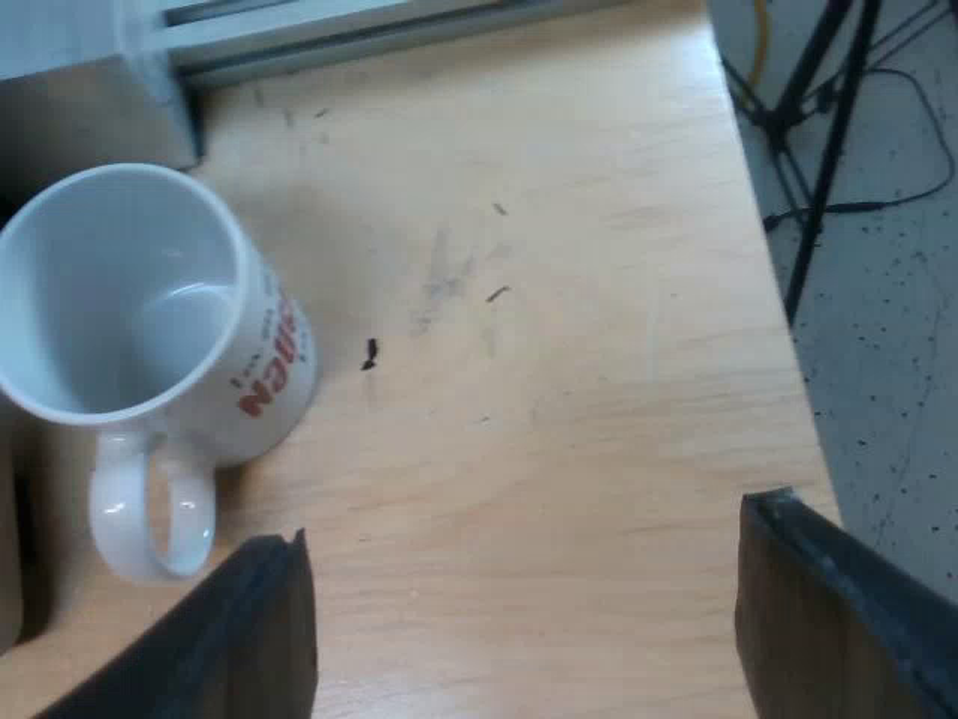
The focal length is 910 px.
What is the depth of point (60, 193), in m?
0.279
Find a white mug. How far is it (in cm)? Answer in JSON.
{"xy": [142, 322], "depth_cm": 35.2}
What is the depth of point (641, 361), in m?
0.356
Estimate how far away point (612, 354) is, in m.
0.357
